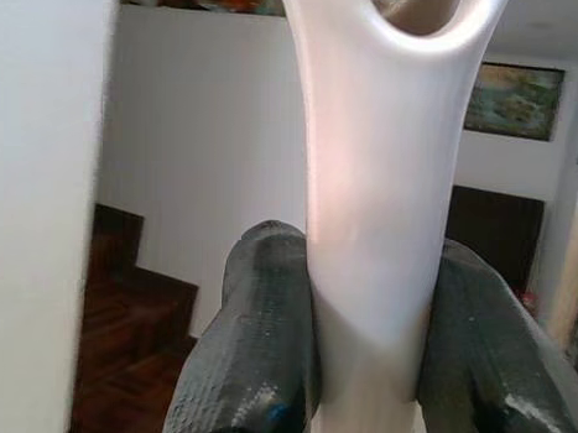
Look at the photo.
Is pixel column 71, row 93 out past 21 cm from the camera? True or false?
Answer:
True
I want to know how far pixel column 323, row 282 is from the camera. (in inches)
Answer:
2.9 in.
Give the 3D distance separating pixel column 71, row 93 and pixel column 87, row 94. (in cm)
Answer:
1.7 cm or so.
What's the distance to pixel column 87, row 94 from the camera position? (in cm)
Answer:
That's 50.1 cm.
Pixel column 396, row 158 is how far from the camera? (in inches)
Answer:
Somewhere near 2.5 in.
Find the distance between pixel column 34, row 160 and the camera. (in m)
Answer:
The camera is 0.478 m from pixel column 34, row 160.
